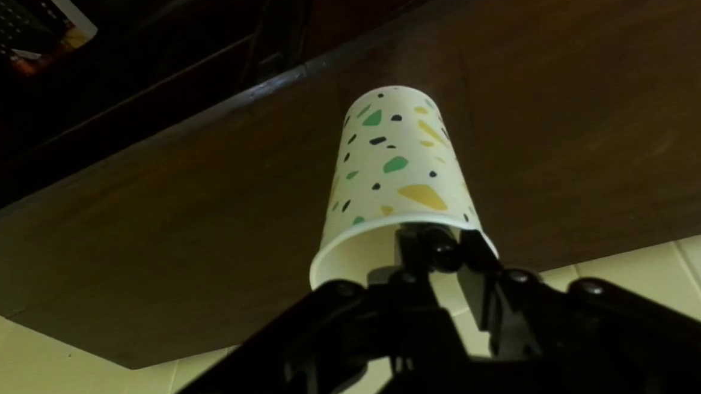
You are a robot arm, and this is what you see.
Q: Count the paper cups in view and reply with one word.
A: One
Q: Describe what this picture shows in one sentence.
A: A black gripper reaches toward the open end of a white paper cup with green, yellow and dark speckles, against a dark brown wooden surface with pale tiles beyond it.
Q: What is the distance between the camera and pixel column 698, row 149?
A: 291 mm
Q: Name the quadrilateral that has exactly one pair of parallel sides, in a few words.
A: A trapezoid, or trapezium
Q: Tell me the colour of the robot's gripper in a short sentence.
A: The gripper is black.
